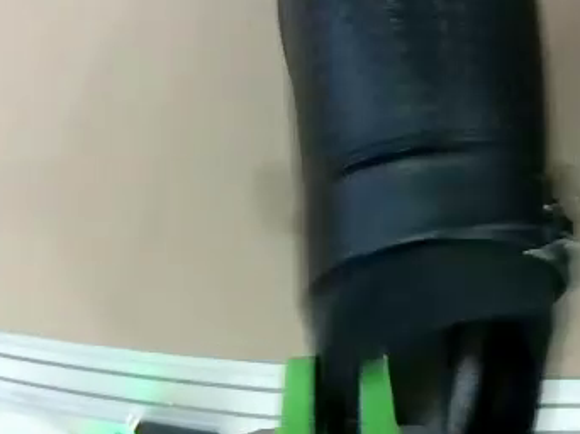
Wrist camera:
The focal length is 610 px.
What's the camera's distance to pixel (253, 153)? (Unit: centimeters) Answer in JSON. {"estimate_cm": 24.9}
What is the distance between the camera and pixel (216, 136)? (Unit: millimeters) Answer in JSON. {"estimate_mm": 249}
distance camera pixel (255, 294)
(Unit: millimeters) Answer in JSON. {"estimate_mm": 279}
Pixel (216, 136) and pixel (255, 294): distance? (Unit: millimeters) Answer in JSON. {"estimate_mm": 75}
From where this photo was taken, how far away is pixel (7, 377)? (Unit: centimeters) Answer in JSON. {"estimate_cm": 54.0}
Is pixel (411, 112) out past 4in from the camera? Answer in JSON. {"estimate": true}
